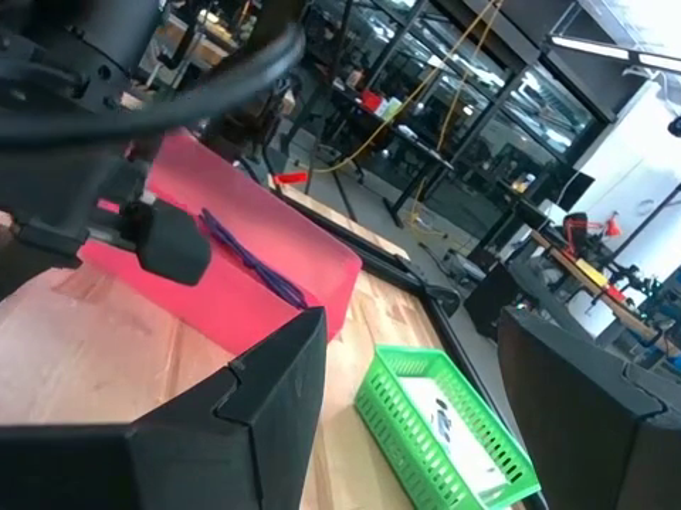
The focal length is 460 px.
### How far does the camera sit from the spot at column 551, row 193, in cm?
around 364.1 cm

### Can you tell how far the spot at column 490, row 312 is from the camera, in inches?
around 132.0 in

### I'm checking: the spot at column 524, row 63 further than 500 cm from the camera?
no

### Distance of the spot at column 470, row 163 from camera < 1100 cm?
yes

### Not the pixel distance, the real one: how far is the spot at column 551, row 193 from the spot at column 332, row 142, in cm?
around 189.2 cm

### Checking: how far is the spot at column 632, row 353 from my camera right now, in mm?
around 3170 mm

